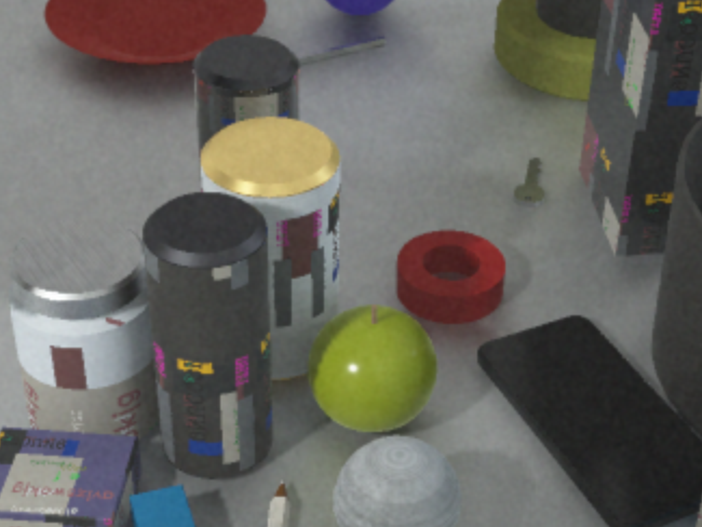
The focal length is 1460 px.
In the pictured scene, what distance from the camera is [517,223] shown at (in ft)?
2.826

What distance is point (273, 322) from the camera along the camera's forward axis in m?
0.721

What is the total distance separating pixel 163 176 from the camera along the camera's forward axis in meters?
0.894

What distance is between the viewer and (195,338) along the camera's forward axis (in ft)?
2.089

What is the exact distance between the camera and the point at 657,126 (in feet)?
2.570

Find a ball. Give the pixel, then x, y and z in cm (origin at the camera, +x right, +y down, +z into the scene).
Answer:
(398, 500), at (2.0, 10.0, 61.9)

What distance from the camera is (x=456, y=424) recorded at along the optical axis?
28.58 inches

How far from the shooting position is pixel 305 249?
27.53 inches

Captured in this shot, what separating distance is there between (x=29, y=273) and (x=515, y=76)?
43.6 centimetres

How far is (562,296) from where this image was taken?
80.7cm

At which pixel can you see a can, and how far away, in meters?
[210,331], 0.634 meters

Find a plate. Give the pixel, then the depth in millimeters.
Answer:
(154, 9), 1052 millimeters

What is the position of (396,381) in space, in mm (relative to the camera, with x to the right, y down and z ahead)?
(21, 55, 685)

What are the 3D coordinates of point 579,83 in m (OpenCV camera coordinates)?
(0.152, -0.120, 0.960)
